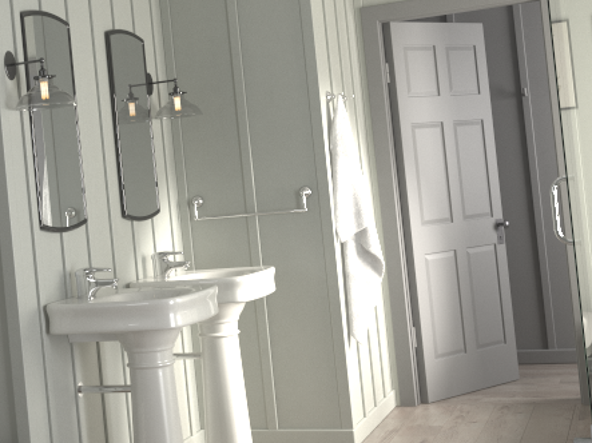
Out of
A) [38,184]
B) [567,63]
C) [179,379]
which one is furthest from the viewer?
[179,379]

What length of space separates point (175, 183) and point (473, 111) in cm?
209

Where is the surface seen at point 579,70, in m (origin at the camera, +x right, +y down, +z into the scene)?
(0.80, -0.44, 3.59)

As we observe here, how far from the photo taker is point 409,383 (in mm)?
6686

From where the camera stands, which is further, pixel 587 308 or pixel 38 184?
pixel 38 184

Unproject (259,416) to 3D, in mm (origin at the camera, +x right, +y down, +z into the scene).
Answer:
(-183, 951, 5862)

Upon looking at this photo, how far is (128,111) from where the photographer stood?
5319 mm

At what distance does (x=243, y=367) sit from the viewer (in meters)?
5.86

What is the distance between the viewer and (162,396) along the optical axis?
447cm

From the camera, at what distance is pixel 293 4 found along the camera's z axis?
570 cm

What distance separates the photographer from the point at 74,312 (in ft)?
14.2

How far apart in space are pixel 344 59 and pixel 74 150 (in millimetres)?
1965

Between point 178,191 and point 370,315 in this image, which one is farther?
point 370,315

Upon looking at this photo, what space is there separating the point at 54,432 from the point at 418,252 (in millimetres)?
2883

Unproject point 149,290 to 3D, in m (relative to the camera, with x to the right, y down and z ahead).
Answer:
(-0.59, 0.28, 4.77)

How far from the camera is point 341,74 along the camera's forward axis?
20.3 ft

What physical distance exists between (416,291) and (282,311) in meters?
1.15

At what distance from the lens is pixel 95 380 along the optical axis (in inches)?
189

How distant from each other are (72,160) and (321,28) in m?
1.70

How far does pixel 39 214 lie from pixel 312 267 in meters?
1.72

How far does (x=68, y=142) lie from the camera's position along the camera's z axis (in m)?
4.69

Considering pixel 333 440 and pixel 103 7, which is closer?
pixel 103 7

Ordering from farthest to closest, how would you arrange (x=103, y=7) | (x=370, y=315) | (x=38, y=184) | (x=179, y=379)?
(x=370, y=315) > (x=179, y=379) > (x=103, y=7) > (x=38, y=184)
